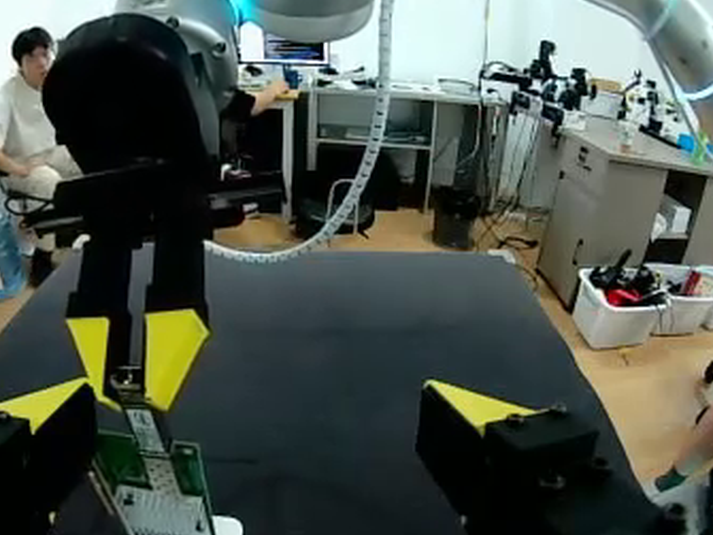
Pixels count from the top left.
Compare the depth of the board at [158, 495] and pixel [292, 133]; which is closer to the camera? The board at [158, 495].
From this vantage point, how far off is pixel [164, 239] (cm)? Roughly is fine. About 20 centimeters.
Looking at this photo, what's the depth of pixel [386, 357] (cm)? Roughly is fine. About 48 centimeters.
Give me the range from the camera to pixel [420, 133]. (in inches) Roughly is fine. About 107 inches.
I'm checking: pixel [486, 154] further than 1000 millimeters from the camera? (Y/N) Y.
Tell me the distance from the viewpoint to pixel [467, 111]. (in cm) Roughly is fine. About 267 centimeters.
